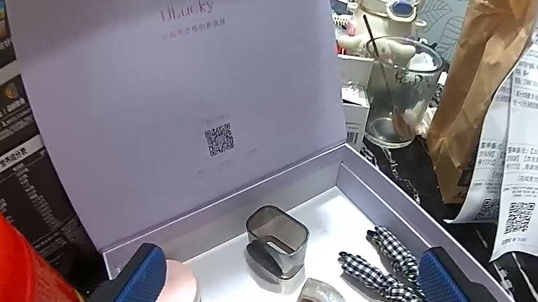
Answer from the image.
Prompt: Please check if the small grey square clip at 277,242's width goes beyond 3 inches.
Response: No.

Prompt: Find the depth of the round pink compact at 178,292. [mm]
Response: 210 millimetres or so.

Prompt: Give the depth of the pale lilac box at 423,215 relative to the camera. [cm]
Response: Approximately 23.1 centimetres.

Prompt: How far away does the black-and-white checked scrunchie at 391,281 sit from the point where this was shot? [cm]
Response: Close to 22.0 centimetres.

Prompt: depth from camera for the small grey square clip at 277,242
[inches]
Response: It's roughly 8.8 inches from the lens.

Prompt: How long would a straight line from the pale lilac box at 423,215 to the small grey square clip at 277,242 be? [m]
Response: Close to 0.113 metres.

